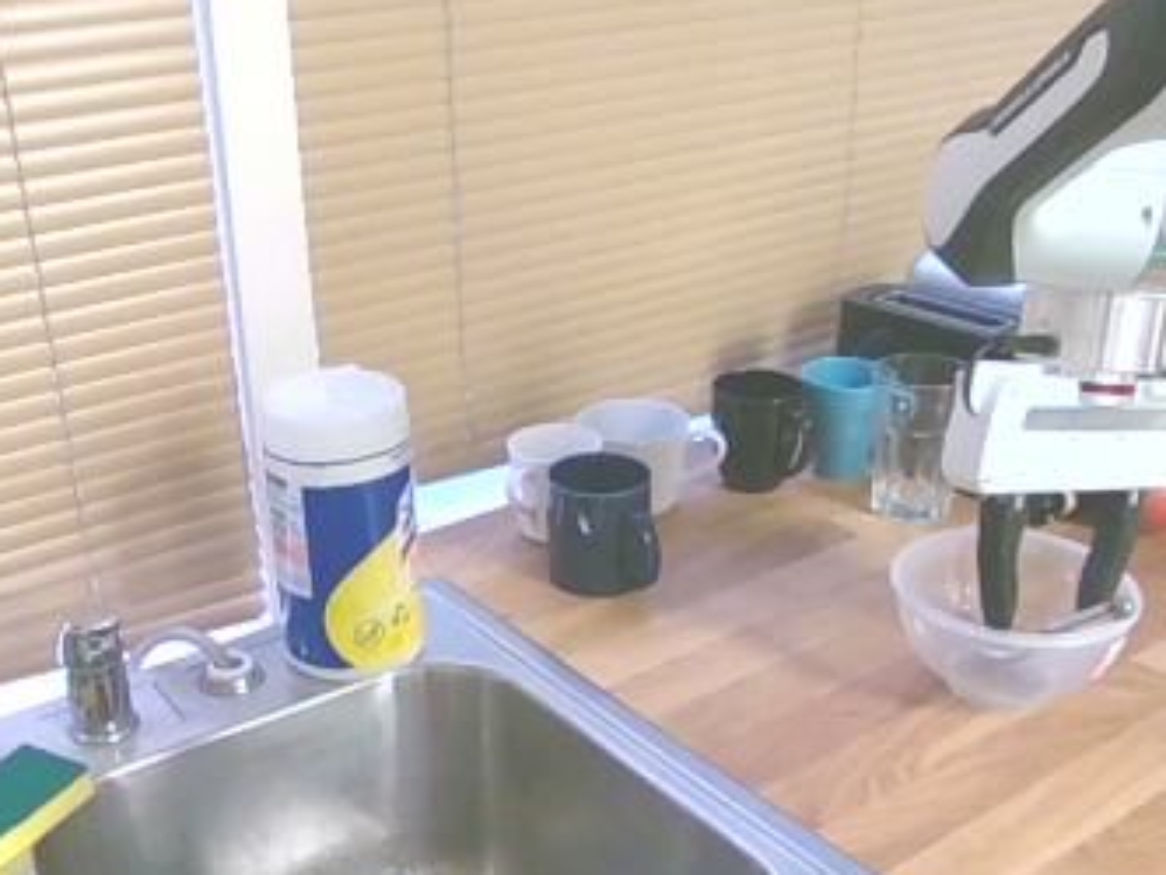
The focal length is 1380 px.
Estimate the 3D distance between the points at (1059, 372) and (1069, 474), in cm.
6.6
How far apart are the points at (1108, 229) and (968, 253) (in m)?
0.071
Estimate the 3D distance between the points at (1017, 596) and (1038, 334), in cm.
16.7
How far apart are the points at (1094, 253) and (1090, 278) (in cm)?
2.0
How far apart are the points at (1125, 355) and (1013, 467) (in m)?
0.093
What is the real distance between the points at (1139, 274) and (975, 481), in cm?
15.2
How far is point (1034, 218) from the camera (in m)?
0.737
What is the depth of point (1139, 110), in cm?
61.1
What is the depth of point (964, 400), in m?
0.841
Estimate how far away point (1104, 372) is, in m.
0.850
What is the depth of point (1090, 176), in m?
0.738
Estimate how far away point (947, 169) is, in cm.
76.9
